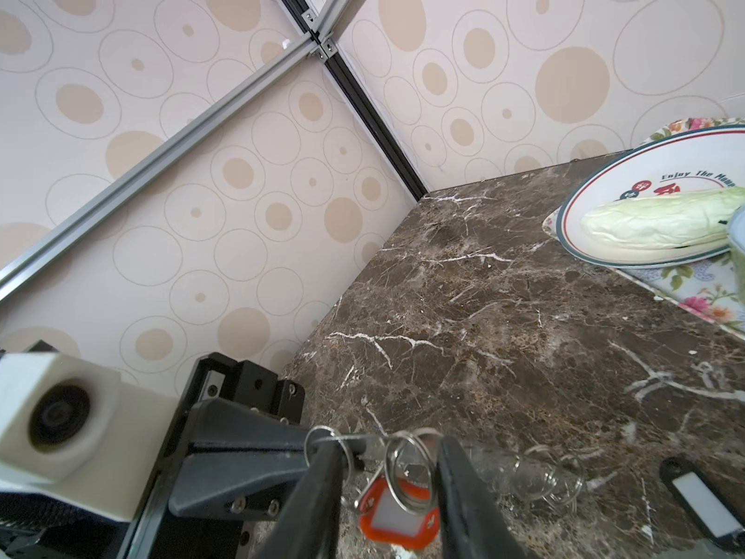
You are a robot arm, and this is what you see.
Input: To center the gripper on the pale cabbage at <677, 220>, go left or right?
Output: right
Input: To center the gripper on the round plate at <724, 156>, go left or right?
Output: right
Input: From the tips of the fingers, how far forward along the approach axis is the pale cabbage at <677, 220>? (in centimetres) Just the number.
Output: 19.5
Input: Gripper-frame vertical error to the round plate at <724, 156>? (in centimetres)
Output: up: 4.7
